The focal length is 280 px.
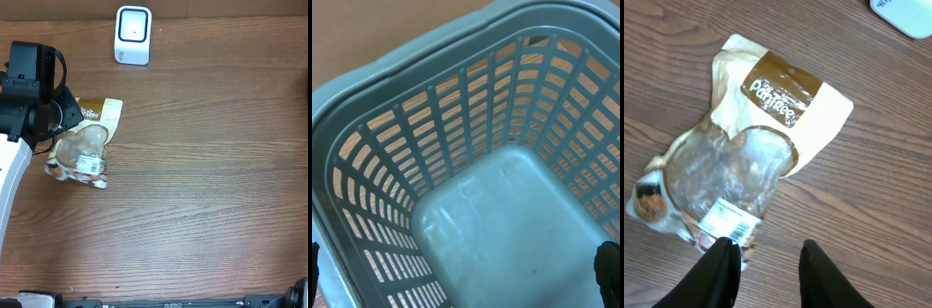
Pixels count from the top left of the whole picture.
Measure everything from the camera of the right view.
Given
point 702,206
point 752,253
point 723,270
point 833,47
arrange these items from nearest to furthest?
point 723,270 < point 702,206 < point 752,253 < point 833,47

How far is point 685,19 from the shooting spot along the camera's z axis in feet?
0.972

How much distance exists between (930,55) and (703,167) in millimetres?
325

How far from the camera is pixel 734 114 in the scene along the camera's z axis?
28.5 centimetres

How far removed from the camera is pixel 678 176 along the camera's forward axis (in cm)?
28.2

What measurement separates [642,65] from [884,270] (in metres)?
0.376

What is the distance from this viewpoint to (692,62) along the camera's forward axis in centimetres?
29.9

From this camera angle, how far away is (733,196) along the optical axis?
0.290 meters

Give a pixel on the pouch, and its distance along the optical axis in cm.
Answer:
(747, 146), 28.7 cm

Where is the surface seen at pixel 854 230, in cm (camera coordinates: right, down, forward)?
(9.4, 9.5, 34.7)

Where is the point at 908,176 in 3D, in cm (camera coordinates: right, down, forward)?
(16.8, 2.9, 36.6)

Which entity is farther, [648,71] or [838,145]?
[838,145]

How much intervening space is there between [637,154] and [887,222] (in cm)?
30.9

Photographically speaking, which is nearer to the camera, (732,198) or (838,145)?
(732,198)

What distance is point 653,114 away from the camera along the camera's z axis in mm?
289

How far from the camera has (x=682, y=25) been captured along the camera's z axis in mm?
296

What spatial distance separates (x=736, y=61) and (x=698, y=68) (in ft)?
0.152

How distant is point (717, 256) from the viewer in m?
0.078
